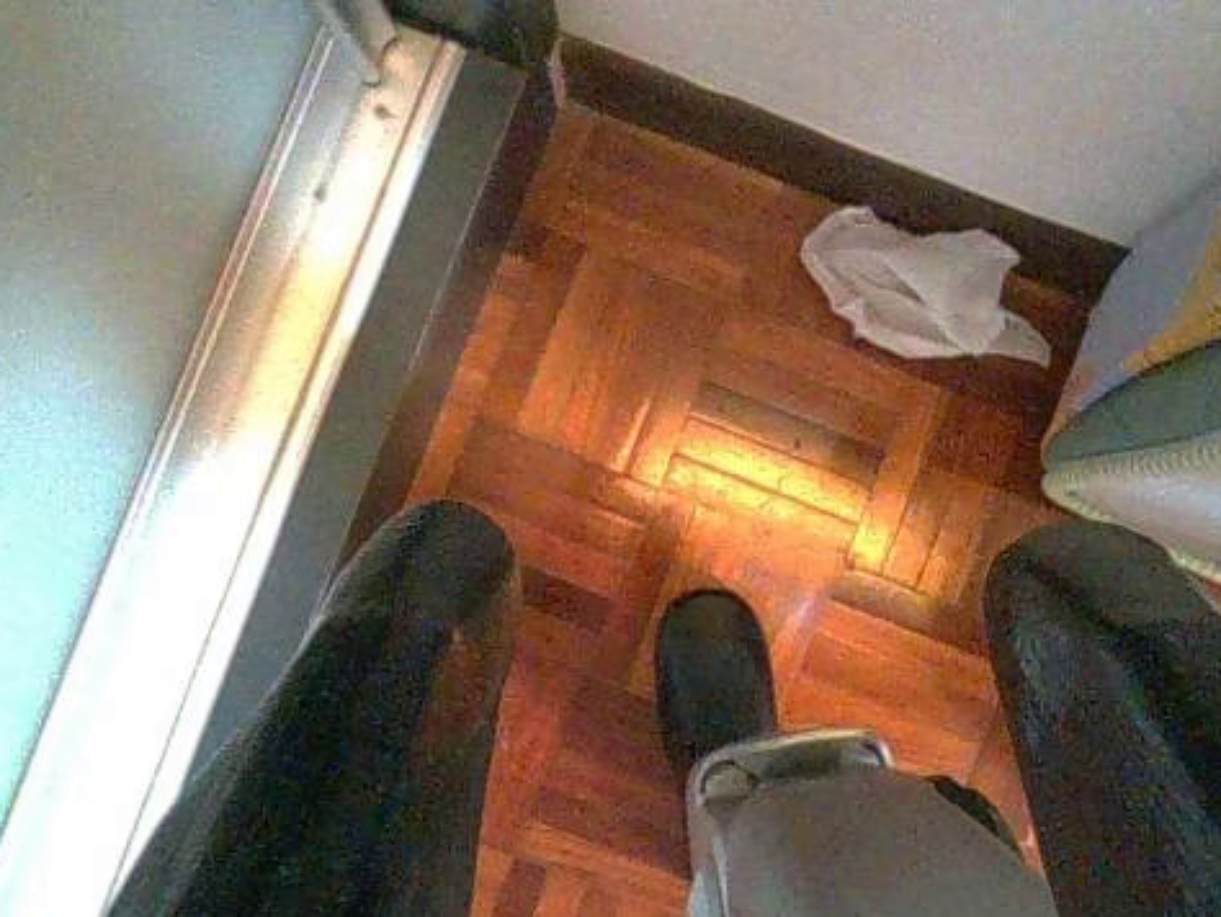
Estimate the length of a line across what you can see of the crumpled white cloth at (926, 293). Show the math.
Physical size ≈ 8.1 cm
Edge pixels: (913, 358), (939, 232)
Apparent size = √((939 − 913)² + (358 − 232)²) = 129 px
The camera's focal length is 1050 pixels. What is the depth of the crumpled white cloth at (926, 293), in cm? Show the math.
Distance = focal length × physical size / apparent size = 1050 × 8.1 / 129 = 65.9 cm
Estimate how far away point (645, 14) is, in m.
0.563
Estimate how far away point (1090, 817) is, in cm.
8.1
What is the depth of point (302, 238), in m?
0.588
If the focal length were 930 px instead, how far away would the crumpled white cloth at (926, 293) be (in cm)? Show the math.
Distance = focal length × physical size / apparent size = 930 × 8.1 / 129 = 58.4 cm
